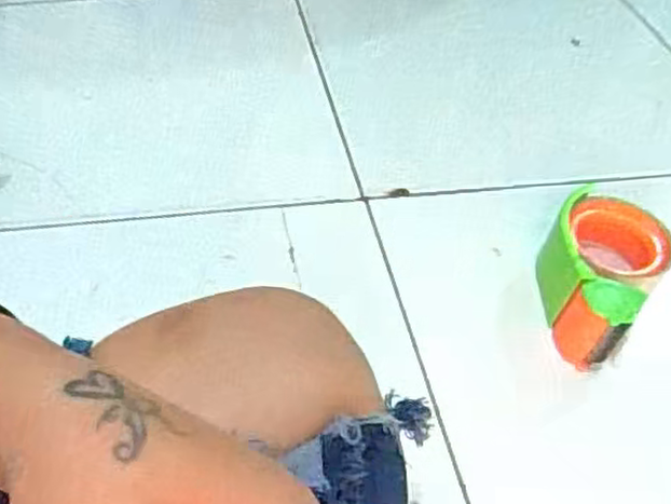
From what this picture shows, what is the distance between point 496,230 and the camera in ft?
2.270

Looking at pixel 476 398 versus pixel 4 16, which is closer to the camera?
pixel 476 398

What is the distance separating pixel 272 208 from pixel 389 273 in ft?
0.400

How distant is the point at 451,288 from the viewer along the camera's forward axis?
25.71 inches

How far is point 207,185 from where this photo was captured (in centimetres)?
70.0

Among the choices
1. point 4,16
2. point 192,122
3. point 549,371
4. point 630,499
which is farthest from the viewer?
point 4,16

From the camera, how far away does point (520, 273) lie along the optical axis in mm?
650

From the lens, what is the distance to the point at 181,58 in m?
0.855

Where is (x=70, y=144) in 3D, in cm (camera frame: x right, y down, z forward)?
(-27.7, -11.3, 73.9)

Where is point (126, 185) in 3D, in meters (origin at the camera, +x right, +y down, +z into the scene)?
(-0.203, -0.065, 0.696)

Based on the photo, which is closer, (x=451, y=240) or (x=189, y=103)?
(x=451, y=240)

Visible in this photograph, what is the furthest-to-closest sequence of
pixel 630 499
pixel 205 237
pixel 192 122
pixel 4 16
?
1. pixel 4 16
2. pixel 192 122
3. pixel 205 237
4. pixel 630 499

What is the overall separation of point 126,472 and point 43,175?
0.590m

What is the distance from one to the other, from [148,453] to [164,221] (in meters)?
0.507

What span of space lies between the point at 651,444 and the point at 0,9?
2.763ft

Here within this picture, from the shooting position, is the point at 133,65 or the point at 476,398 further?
the point at 133,65

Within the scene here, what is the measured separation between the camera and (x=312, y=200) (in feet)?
2.292

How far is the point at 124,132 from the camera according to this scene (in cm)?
76.2

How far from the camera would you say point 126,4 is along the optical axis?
909 mm

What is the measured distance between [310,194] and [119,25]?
38.1 cm

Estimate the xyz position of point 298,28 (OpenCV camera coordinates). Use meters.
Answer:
(-0.046, -0.270, 0.887)

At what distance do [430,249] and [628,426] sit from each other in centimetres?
20.1

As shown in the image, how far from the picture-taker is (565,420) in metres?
0.583
